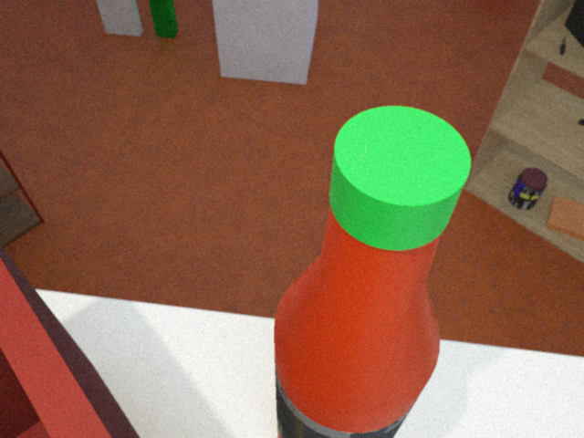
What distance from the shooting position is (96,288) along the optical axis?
1.37 metres

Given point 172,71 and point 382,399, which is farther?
point 172,71

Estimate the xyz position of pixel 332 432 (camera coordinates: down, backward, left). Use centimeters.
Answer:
(7.8, -19.9, -1.5)

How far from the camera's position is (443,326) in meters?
1.32

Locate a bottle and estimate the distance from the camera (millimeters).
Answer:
(370, 281), 138 millimeters

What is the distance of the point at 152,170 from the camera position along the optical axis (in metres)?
1.60

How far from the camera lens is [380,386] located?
0.17 m

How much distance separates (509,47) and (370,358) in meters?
2.08

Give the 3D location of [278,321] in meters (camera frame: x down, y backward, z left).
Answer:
(0.036, -0.191, 0.005)

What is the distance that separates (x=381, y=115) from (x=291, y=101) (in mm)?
1701

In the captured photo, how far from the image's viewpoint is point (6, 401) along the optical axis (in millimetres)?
273

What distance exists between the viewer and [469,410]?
1.035 feet

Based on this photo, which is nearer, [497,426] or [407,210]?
[407,210]

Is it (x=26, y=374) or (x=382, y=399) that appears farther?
(x=382, y=399)

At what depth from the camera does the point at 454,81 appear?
73.17 inches

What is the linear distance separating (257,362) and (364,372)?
0.17 m

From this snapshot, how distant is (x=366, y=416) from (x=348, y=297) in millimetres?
56

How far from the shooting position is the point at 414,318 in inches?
6.32
